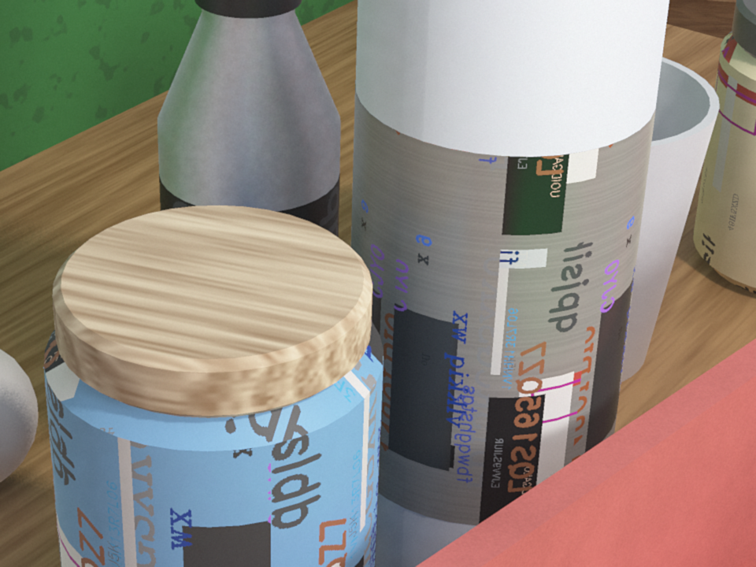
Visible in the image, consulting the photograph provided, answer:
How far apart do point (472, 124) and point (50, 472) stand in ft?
0.688

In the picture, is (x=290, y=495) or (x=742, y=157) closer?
(x=290, y=495)

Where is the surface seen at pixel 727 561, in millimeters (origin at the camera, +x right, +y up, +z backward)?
(101, -81, -488)

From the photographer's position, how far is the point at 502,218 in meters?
0.401

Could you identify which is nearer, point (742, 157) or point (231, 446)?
point (231, 446)

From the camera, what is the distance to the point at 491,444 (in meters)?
0.436

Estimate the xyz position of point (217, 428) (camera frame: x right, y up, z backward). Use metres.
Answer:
(-0.034, -0.031, -0.358)

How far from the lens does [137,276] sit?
379 mm

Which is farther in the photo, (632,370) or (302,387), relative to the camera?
(632,370)

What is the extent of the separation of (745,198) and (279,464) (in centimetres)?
30.6

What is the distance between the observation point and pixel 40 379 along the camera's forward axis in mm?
573

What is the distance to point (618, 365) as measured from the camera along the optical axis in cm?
44.9

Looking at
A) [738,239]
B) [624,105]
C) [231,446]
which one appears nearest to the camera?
[231,446]

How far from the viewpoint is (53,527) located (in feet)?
1.658

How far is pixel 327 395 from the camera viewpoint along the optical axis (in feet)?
1.211

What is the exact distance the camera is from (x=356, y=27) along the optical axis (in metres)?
0.851

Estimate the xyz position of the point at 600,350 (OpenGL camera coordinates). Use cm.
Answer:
(5.7, -1.7, -43.4)

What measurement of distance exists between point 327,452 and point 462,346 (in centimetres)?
6.4

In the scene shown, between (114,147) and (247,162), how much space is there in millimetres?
274

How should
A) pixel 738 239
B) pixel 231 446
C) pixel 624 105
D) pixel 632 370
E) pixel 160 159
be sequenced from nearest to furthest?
pixel 231 446 < pixel 624 105 < pixel 160 159 < pixel 632 370 < pixel 738 239

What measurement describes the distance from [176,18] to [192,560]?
43.8 centimetres

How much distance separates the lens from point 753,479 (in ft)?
1.571

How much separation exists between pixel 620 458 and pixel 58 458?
138 millimetres
